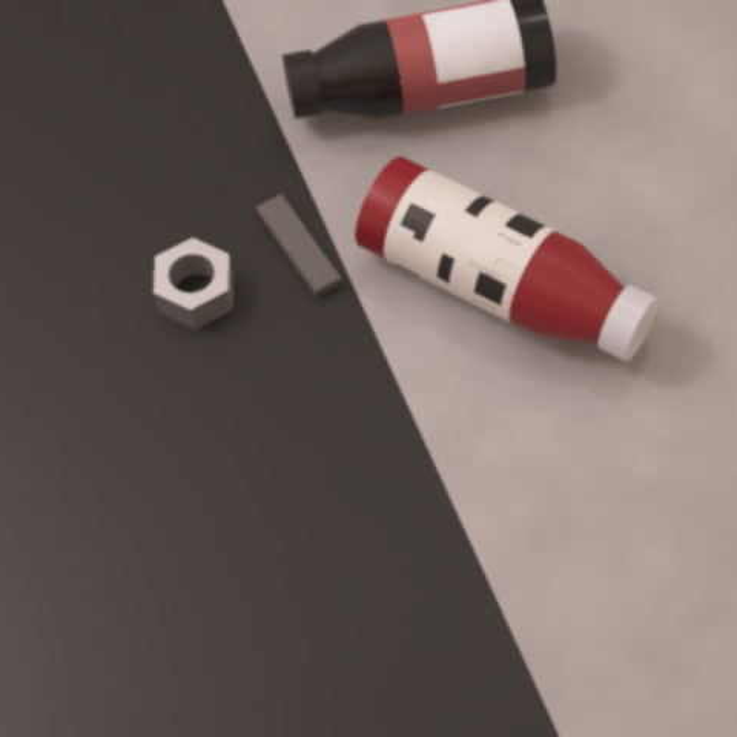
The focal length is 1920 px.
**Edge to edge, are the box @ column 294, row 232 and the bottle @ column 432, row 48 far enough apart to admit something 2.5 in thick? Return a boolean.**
false

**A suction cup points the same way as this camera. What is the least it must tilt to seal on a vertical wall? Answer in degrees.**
61 deg

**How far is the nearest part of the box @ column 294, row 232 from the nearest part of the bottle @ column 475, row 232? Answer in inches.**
0.6 in

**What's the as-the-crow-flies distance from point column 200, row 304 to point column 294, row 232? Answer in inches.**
2.3 in

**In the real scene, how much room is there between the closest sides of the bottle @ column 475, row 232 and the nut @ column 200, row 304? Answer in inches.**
2.2 in

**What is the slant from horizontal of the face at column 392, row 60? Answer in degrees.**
30 deg

